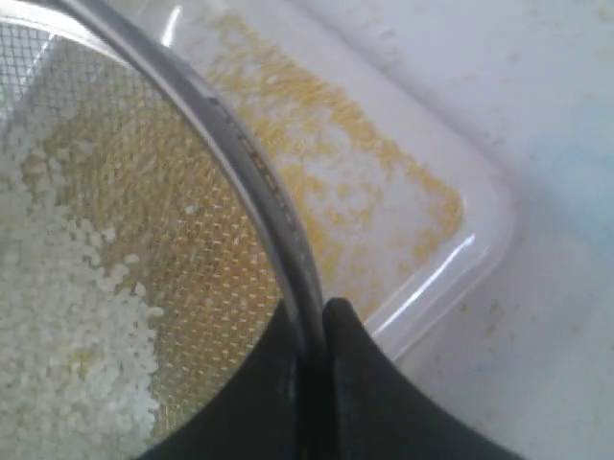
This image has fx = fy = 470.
> Between the spot at [176, 157] and the spot at [381, 130], how much farther out is the latter?
Roughly 5.3 cm.
> Estimate depth: the spot at [527, 168].
Roughly 17.7 cm.
> Camera-to-spot at [229, 399] range?
Roughly 7.5 cm.
> From where the camera is, is the spot at [277, 61] the more distant one compared to the spot at [40, 219]?
Yes.
